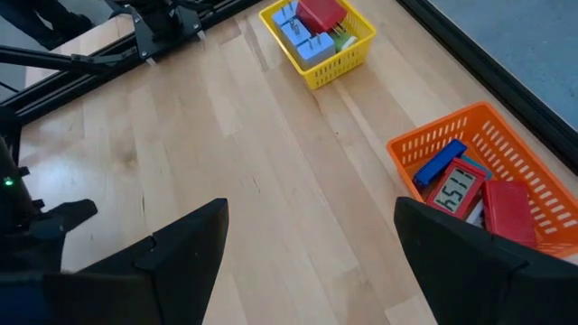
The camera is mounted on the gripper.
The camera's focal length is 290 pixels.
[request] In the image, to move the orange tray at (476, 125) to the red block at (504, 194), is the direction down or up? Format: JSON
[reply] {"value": "down"}
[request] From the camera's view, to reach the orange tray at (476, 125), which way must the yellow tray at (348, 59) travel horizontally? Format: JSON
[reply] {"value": "right"}
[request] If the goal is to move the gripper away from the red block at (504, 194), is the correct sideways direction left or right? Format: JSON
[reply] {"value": "left"}
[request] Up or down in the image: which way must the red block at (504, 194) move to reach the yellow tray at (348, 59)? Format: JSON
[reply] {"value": "up"}
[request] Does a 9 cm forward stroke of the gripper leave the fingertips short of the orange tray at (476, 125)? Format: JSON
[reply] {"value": true}
